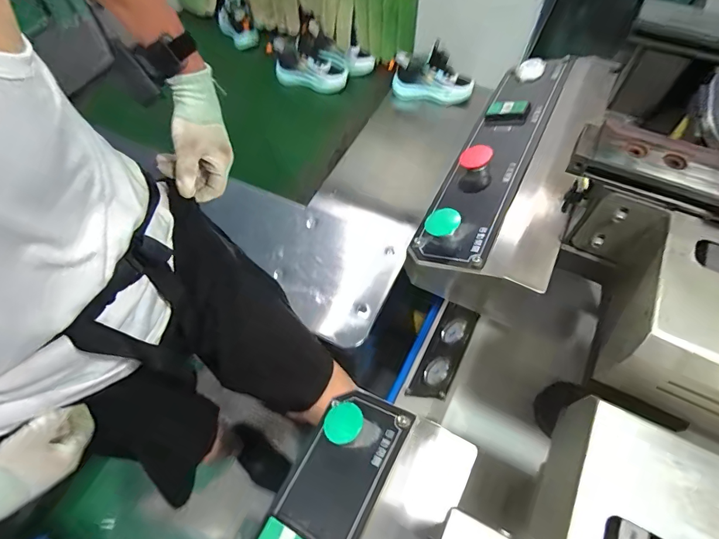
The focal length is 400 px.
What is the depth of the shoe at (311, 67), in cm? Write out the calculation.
Opposite edges: (270, 43), (345, 86)
Actual size across the line of sight ≈ 23.8 cm
Size in the image = sqrt((345 - 270)^2 + (86 - 43)^2) = 86 px
Distance = focal length * actual size / size in the image = 400 * 23.8 / 86 = 110.7 cm
